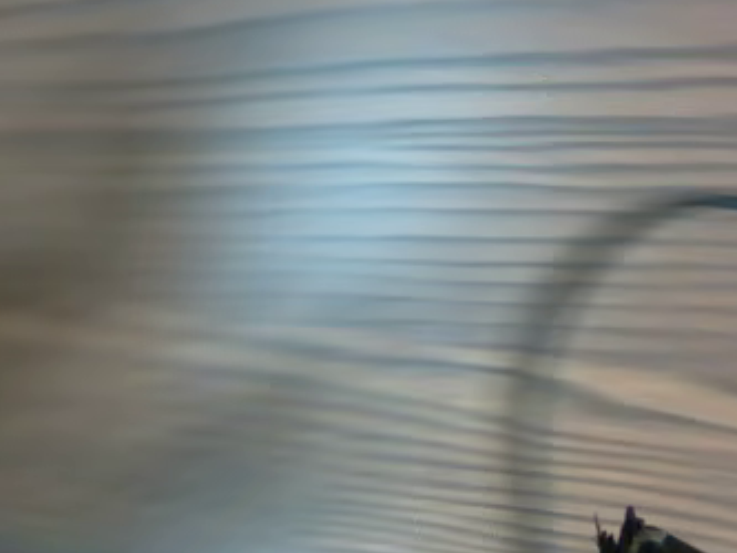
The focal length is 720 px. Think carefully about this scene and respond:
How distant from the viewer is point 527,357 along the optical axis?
8.62 inches

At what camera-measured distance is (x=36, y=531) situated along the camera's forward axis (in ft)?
0.625

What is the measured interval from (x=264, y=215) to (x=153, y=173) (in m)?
0.032

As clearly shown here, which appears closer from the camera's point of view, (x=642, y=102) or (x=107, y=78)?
(x=107, y=78)

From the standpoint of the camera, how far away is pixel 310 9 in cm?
19.6

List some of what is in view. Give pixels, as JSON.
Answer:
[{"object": "cable", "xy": [552, 346]}]

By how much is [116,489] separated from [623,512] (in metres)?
0.154

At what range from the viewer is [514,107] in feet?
0.694

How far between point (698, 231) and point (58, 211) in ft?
0.606

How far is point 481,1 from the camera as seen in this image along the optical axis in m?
0.207

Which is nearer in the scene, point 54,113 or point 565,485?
point 54,113

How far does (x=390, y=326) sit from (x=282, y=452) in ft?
0.157

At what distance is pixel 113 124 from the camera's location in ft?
0.613

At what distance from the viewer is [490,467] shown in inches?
8.63

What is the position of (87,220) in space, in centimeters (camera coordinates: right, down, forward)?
(-7.6, -1.5, 18.7)

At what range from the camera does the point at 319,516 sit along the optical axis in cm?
20.9

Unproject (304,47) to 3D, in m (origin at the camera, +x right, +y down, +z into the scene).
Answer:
(-0.018, -0.062, 0.197)
